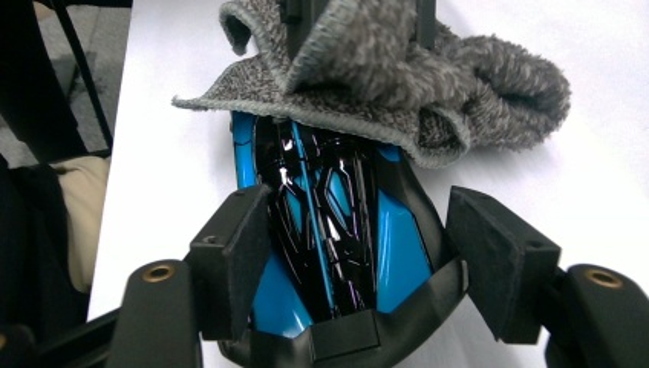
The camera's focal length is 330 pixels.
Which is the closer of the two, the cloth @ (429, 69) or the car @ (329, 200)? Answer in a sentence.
Of the car @ (329, 200) and the cloth @ (429, 69), the one nearer the lens is the car.
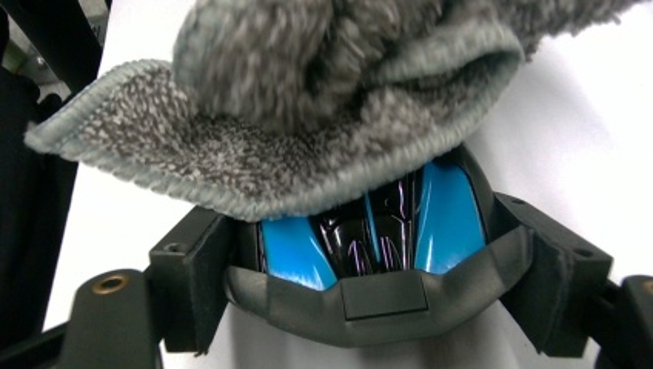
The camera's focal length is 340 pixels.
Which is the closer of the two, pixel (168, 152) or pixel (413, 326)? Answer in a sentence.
Of pixel (413, 326) and pixel (168, 152), the one nearer the lens is pixel (413, 326).
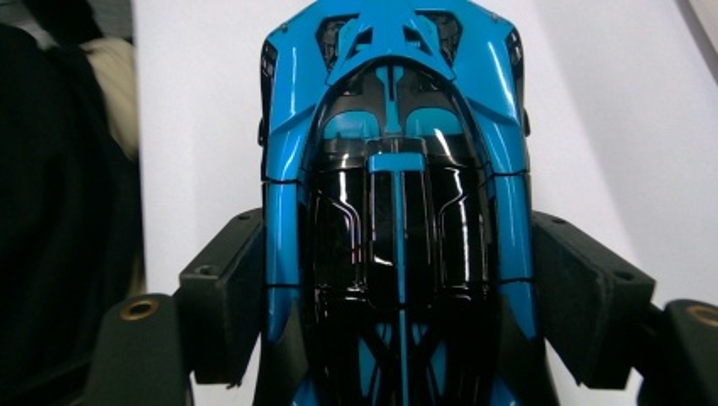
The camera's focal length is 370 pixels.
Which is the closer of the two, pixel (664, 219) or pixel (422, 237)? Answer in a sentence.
Of pixel (422, 237) and pixel (664, 219), the one nearer the lens is pixel (422, 237).
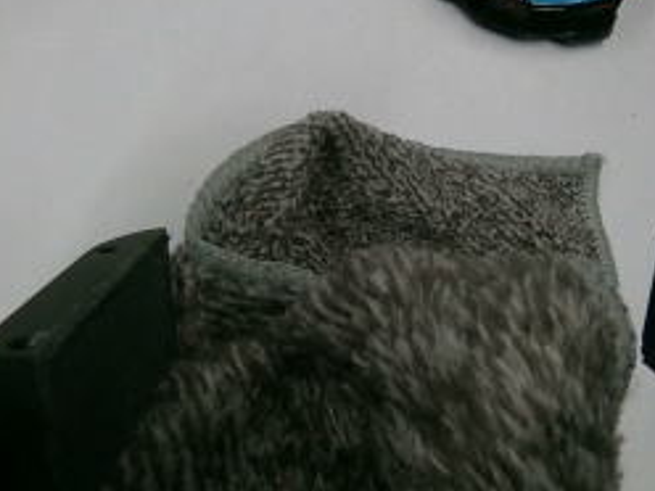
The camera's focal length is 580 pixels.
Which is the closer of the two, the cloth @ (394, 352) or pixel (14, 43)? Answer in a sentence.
Of pixel (14, 43) and the cloth @ (394, 352), the one nearer the lens is the cloth @ (394, 352).
